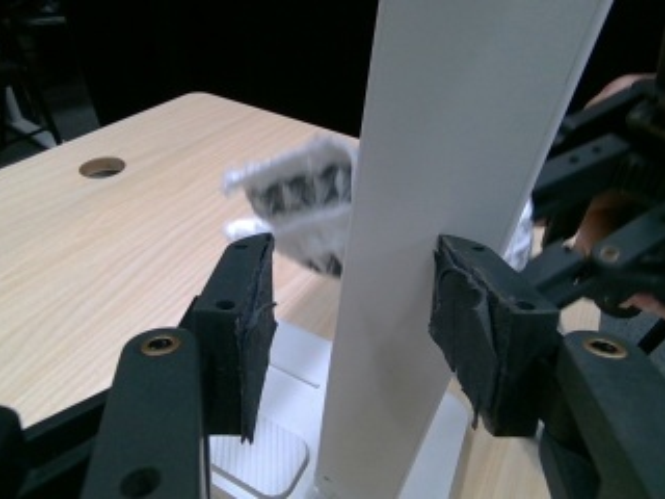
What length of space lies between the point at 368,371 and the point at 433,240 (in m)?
0.066

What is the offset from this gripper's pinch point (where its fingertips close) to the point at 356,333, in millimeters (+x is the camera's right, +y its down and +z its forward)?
(2, 19, 29)

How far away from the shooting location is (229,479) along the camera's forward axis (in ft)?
0.781

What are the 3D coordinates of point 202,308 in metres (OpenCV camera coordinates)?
(-0.021, 0.010, 0.073)

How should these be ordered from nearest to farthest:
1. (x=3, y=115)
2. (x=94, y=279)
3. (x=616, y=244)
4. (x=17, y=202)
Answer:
(x=616, y=244), (x=94, y=279), (x=17, y=202), (x=3, y=115)

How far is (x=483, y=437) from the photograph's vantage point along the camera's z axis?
0.286 meters

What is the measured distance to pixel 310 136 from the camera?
603 mm

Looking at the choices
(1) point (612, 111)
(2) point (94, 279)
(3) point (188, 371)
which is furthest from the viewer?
(2) point (94, 279)

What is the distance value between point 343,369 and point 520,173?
0.304ft

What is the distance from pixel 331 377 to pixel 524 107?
0.110 m

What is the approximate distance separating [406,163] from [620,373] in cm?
6.2

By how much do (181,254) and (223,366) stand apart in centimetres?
34.2

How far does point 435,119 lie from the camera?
0.326 feet

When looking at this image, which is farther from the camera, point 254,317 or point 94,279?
point 94,279

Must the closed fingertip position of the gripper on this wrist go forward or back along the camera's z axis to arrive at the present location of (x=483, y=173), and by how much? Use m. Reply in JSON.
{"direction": "back", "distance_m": 0.022}

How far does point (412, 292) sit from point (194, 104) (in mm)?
625

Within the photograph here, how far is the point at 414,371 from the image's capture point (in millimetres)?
139

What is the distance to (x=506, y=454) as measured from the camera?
0.913 feet

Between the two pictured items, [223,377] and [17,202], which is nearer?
[223,377]

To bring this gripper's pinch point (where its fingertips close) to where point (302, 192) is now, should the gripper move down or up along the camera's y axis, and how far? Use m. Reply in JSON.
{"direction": "up", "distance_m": 0.026}

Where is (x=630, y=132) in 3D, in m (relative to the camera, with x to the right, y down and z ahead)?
(0.112, -0.044, 0.173)

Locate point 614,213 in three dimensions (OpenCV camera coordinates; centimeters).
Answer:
(11.9, -1.5, 19.4)

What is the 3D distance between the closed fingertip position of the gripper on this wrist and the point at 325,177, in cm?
4.3

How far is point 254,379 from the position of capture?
0.273 ft

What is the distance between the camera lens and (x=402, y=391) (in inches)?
5.88

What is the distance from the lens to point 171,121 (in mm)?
606

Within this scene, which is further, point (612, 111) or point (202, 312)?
point (612, 111)
